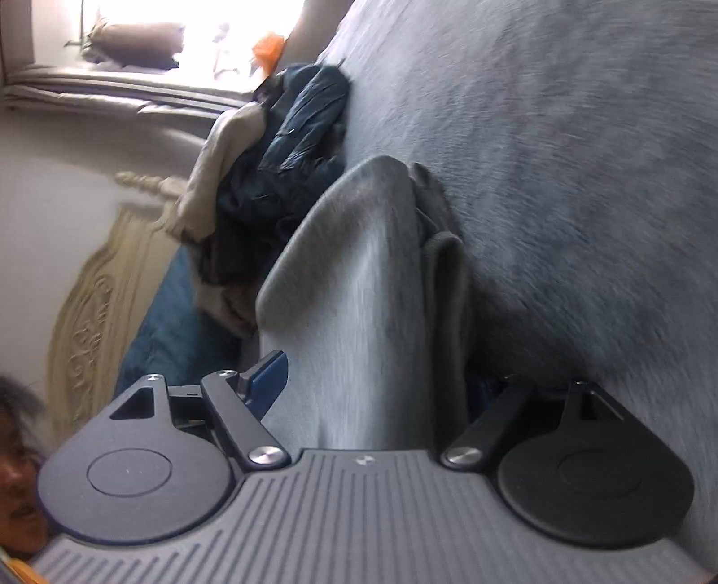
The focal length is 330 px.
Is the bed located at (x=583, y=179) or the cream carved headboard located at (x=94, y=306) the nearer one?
Between the bed located at (x=583, y=179) and the cream carved headboard located at (x=94, y=306), the lens is nearest to the bed.
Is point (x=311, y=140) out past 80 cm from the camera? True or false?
False
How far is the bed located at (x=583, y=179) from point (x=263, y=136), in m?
The bed located at (x=583, y=179) and point (x=263, y=136) are 0.441 m apart.
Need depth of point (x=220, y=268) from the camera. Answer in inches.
Point (x=220, y=268) has a depth from the camera of 16.0 in.
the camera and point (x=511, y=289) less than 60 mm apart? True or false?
False
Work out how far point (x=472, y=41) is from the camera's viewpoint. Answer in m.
In camera coordinates, point (x=472, y=41) has a depth of 0.145 m.
